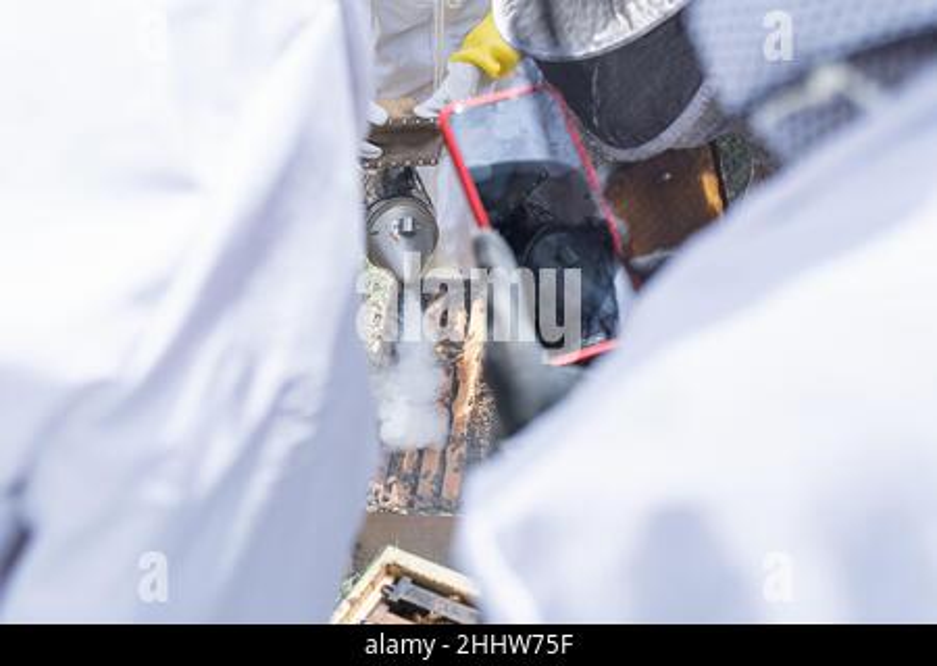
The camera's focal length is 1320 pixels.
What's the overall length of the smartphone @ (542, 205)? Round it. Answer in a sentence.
Physically, the smartphone @ (542, 205) is about 0.15 m in length.
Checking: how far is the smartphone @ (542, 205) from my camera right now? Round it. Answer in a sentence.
From the viewpoint of this photo, the smartphone @ (542, 205) is 0.70 m away.
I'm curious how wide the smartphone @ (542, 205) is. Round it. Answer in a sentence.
The true width of the smartphone @ (542, 205) is 0.07 m.
